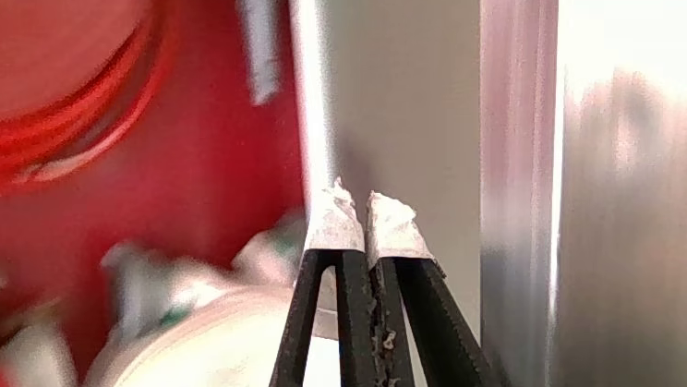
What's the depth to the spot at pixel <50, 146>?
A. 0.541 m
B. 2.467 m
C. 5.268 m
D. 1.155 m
A.
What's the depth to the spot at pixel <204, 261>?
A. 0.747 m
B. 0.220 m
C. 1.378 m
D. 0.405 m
A.
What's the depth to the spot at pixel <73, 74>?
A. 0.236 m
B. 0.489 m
B.
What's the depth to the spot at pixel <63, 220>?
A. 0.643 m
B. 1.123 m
A.
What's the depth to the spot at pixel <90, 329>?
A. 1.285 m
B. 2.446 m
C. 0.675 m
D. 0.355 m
C.
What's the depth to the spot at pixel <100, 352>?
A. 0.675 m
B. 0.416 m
A.
